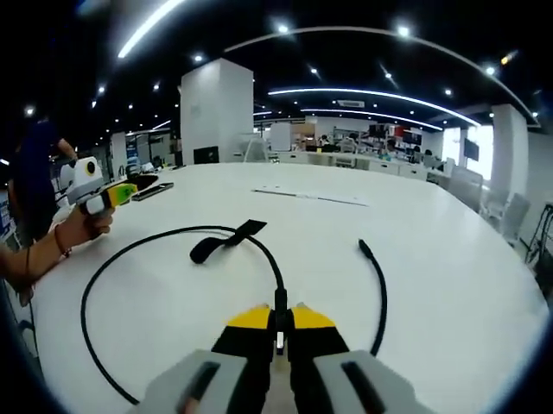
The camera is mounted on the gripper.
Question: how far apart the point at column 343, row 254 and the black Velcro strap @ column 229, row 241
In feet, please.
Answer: 0.5 feet.

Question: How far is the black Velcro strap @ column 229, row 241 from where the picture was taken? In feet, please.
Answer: 0.7 feet.

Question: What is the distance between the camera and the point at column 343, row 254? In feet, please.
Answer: 0.7 feet.

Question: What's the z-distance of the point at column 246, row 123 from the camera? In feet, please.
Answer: 9.6 feet.

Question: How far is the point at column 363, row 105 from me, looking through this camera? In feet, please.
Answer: 14.5 feet.

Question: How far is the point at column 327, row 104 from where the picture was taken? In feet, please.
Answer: 15.6 feet.

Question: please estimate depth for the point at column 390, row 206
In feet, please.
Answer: 1.2 feet.

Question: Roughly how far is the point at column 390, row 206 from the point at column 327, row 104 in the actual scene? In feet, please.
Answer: 19.1 feet.

